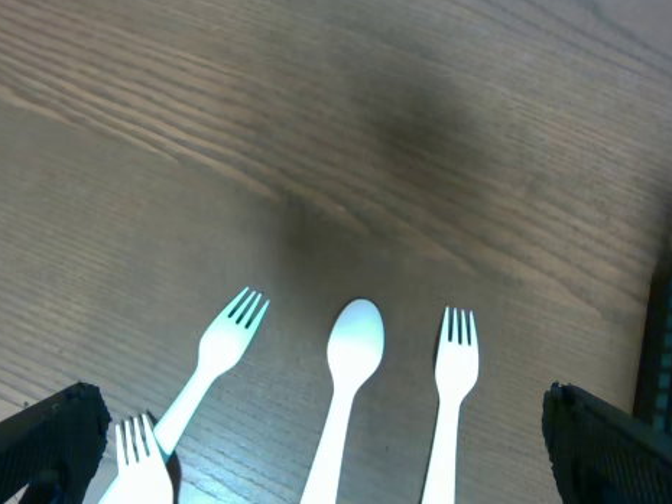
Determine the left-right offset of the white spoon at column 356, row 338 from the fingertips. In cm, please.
Just about 2.2 centimeters right.
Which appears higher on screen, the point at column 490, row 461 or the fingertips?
The fingertips are higher in the picture.
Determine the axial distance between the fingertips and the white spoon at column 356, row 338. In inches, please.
6.3 inches forward.
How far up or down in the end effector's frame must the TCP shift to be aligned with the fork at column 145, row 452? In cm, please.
Move the gripper 15.1 centimeters down.
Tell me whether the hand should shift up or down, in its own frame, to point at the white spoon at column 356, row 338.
It's down.
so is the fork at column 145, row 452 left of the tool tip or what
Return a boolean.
True
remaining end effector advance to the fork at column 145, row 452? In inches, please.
Around 4.5 inches forward.
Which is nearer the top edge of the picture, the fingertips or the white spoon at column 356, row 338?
The white spoon at column 356, row 338 is nearer the top of the picture than the fingertips.
